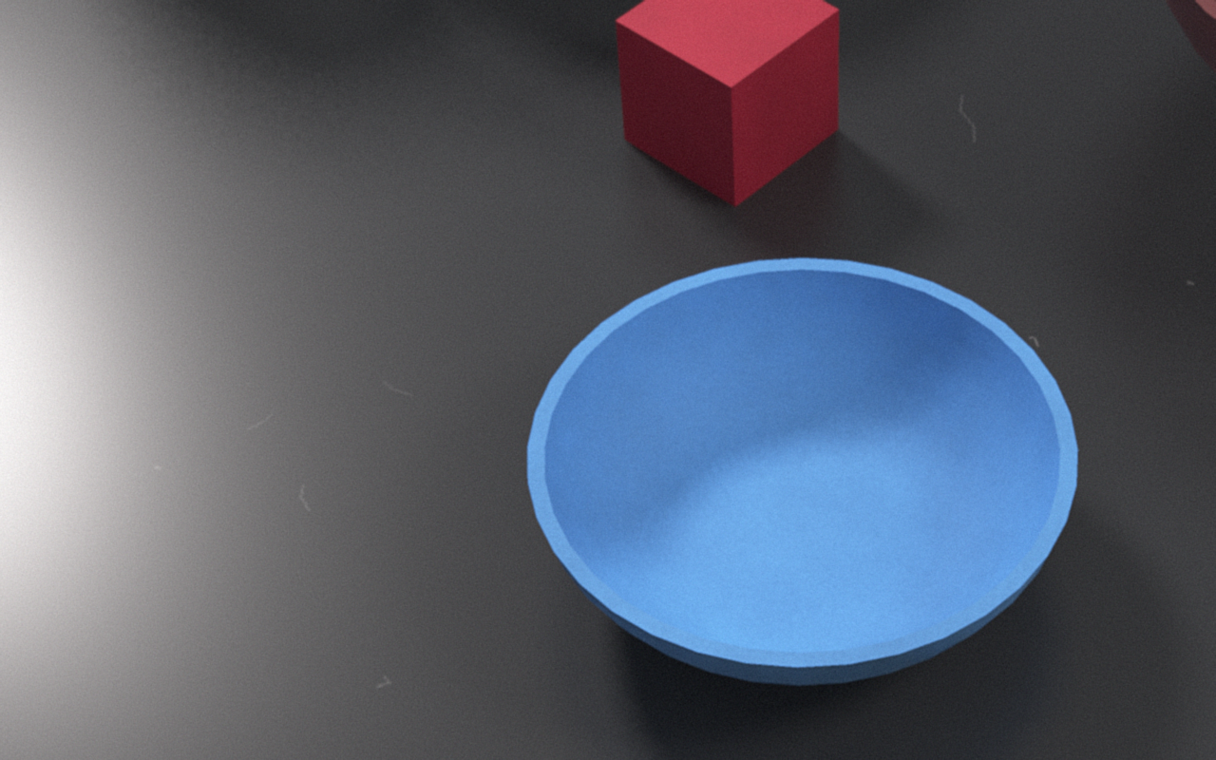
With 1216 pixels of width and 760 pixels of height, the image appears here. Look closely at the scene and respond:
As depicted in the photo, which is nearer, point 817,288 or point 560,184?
point 817,288

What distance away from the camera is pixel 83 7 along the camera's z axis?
23.99 inches

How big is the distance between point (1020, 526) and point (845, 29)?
0.158m

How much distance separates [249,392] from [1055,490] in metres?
0.160

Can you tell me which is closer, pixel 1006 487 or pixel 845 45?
pixel 1006 487

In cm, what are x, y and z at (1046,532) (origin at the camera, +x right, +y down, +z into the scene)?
(7.4, 2.6, 45.2)

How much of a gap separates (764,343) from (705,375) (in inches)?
0.50

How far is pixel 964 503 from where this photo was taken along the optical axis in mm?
484

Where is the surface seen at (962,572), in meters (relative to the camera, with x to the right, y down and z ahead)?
(0.063, 0.034, 0.473)

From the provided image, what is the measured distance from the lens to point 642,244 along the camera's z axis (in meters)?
0.544

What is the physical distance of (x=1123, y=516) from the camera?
48.7cm

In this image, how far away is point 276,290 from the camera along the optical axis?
0.541m

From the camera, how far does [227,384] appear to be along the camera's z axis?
524 millimetres

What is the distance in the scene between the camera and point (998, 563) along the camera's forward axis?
1.532 ft

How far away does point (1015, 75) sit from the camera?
1.883ft

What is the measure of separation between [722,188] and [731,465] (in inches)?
3.04

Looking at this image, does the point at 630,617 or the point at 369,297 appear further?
the point at 369,297

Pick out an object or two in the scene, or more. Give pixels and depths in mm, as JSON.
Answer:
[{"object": "bowl", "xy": [802, 469], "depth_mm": 494}]
